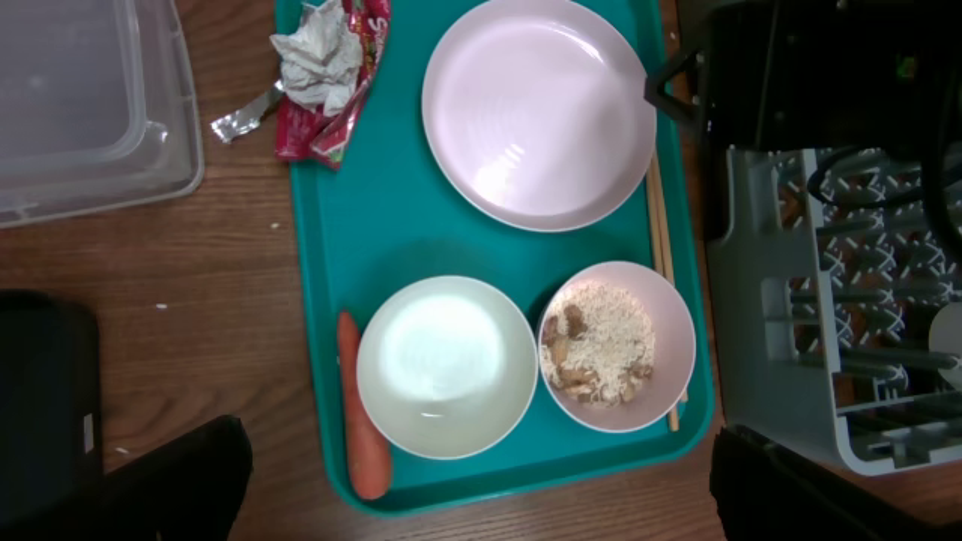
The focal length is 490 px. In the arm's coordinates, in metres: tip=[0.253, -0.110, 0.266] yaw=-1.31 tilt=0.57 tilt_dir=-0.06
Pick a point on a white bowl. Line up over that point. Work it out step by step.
White bowl: pixel (448, 352)
Going straight down, the gripper lands at: (407, 347)
Offset right in the image ≈ 0.031 m
Offset up in the image ≈ -0.003 m
Image right, in the arm's axes = (cos(yaw), sin(yaw)) = (cos(-1.31), sin(-1.31)) = (0.258, -0.966)
Image up, in the arm's axes = (-sin(yaw), cos(yaw)) = (0.966, 0.258)
Move = offset right * image right + offset up * image up = 0.031 * (0.258, -0.966) + (-0.003) * (0.966, 0.258) = (0.005, -0.031) m
Goal = tip + move = (0.253, -0.110) + (0.005, -0.031) = (0.258, -0.141) m
Length of the move = sqrt(0.005^2 + (-0.031)^2) = 0.031 m
Lined up to begin with (within 0.02 m)? 0.031 >= 0.02, so no
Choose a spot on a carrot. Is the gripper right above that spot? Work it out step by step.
Carrot: pixel (369, 450)
Going straight down, the gripper lands at: (407, 347)
Offset right in the image ≈ -0.024 m
Offset up in the image ≈ -0.068 m
Image right, in the arm's axes = (cos(yaw), sin(yaw)) = (cos(-1.31), sin(-1.31)) = (0.258, -0.966)
Image up, in the arm's axes = (-sin(yaw), cos(yaw)) = (0.966, 0.258)
Move = offset right * image right + offset up * image up = -0.024 * (0.258, -0.966) + (-0.068) * (0.966, 0.258) = (-0.072, 0.006) m
Goal = tip + move = (0.253, -0.110) + (-0.072, 0.006) = (0.181, -0.104) m
Length of the move = sqrt((-0.072)^2 + 0.006^2) = 0.072 m
Lined up (within 0.02 m)? 0.072 >= 0.02, so no
